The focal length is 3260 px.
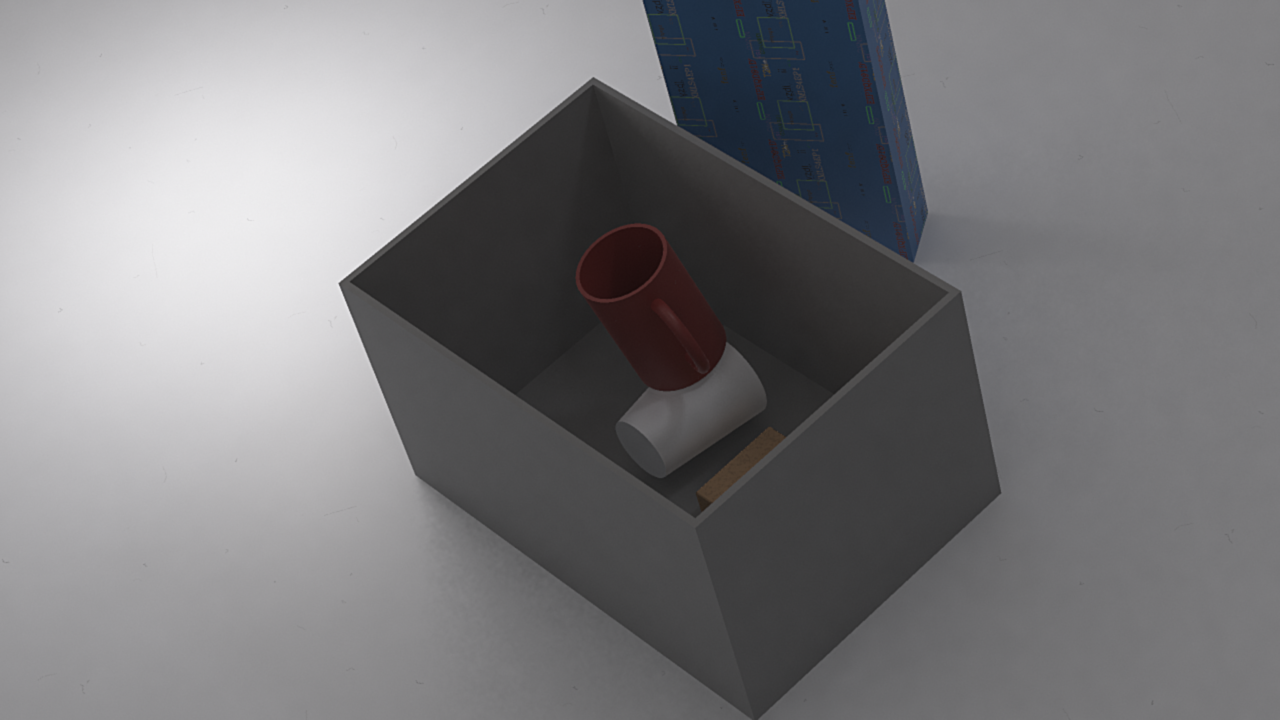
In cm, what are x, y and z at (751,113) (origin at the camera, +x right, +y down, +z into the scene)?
(8.5, -18.8, 249.2)

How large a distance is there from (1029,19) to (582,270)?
548 millimetres

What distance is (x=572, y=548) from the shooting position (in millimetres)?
2364

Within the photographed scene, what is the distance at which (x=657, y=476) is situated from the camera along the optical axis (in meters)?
2.450

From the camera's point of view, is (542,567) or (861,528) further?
(542,567)

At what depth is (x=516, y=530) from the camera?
95.82 inches

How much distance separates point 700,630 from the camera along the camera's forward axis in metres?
2.270

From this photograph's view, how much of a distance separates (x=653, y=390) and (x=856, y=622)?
0.241 m

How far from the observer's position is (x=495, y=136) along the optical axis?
9.105 feet

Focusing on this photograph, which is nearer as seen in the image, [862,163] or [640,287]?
[640,287]

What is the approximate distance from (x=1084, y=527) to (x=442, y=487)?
1.621ft

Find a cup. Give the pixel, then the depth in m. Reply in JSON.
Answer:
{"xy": [691, 415], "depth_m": 2.425}

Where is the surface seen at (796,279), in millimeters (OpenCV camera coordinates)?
(116, -60, 2414)

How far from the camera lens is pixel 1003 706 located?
2.272 metres

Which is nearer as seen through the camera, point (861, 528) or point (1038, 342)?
point (861, 528)

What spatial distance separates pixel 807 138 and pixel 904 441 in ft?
1.052

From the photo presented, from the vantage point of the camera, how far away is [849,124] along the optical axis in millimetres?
2473

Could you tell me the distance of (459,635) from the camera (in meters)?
2.417
